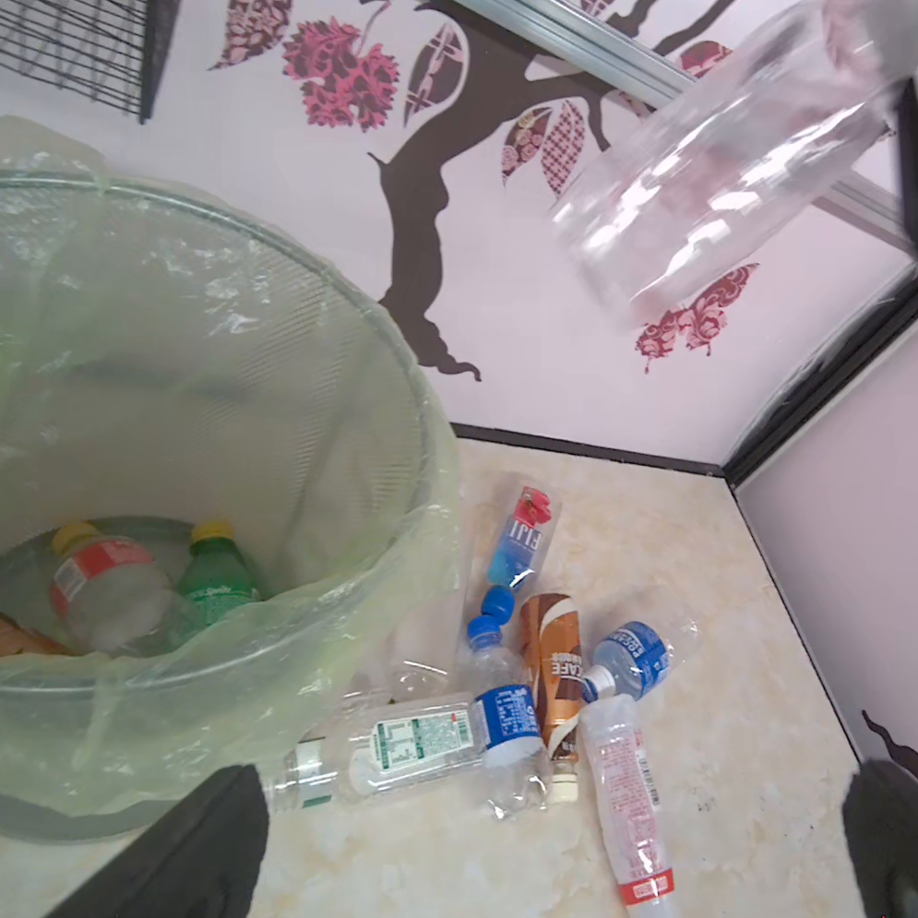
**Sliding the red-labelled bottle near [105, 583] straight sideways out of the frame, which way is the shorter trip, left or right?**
Left

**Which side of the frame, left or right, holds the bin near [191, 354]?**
Left

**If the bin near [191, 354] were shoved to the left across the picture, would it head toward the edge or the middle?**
The edge

